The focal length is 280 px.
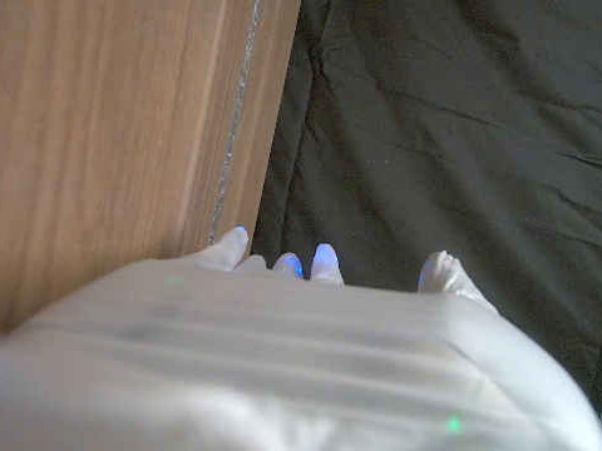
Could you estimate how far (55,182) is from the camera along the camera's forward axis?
0.338ft

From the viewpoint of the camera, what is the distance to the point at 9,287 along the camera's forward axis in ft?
0.31

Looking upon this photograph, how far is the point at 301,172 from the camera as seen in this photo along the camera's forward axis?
55.7 cm

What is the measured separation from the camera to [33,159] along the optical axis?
0.307ft

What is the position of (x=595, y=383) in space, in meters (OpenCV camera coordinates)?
(0.642, 0.320, 0.576)

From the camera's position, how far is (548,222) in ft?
1.89

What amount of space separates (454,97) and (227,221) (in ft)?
1.71

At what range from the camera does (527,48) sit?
57.6 cm

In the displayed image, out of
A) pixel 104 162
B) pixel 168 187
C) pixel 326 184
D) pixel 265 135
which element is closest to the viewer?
pixel 104 162

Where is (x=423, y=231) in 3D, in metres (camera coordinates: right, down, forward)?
(0.252, 0.011, 0.564)

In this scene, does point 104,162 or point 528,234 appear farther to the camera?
point 528,234

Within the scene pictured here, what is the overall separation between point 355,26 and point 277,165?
30.1 cm

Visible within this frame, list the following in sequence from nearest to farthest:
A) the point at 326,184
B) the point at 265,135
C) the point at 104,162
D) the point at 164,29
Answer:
the point at 104,162 < the point at 164,29 < the point at 265,135 < the point at 326,184

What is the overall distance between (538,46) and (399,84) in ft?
1.01

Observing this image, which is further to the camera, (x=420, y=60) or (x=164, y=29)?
(x=420, y=60)

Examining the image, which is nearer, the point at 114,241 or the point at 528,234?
the point at 114,241

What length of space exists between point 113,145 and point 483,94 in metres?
0.68

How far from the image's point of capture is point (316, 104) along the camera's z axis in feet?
1.83

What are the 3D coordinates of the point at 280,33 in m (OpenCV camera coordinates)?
(-0.029, -0.257, 0.413)

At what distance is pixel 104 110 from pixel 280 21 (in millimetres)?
358

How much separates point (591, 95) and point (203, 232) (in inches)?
32.33

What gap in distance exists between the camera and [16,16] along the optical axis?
0.08 m

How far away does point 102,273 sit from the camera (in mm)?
137
